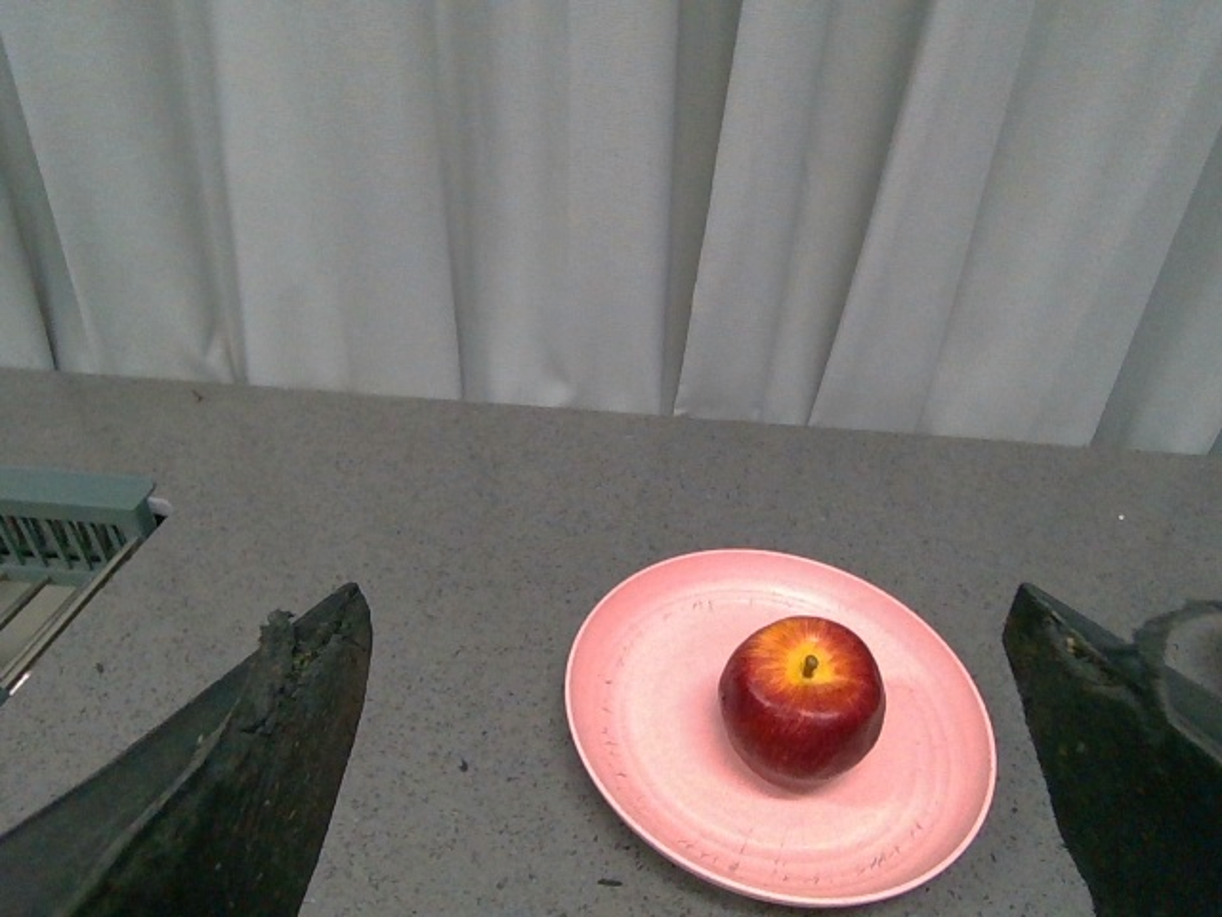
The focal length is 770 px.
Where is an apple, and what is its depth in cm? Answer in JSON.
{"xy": [804, 698], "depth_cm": 35.3}
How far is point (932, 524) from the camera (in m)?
0.596
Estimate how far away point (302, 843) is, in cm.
8.2
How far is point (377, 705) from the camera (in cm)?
42.5
